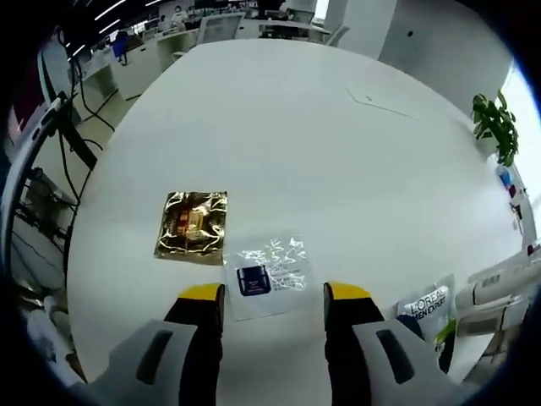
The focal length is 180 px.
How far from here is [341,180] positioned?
0.575ft

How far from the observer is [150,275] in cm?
11.8

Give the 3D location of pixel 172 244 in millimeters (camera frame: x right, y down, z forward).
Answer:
(-87, 35, 133)

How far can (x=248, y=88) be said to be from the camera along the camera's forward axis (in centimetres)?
26.0

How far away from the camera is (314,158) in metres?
0.187

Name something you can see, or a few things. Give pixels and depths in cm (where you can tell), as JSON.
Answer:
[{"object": "potted plant", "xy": [496, 128]}, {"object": "round white table", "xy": [304, 143], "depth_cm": 19.7}, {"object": "gold sachet", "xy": [192, 226], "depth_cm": 14.3}, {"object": "dark label", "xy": [254, 282], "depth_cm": 12.6}, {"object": "green-black sachet", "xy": [425, 310]}]

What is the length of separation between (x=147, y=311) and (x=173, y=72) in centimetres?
51.8

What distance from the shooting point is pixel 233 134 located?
0.649 feet

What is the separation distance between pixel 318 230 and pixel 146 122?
0.972 feet

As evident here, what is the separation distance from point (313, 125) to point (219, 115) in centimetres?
12.8

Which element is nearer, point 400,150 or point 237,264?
point 237,264

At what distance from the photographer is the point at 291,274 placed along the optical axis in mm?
130

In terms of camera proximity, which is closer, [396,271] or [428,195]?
[396,271]

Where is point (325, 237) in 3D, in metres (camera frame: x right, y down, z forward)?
(0.043, 0.029, 0.146)

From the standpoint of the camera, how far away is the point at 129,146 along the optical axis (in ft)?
0.615

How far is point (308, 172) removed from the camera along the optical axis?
178mm

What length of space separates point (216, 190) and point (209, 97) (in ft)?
0.615

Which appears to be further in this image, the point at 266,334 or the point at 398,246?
the point at 398,246
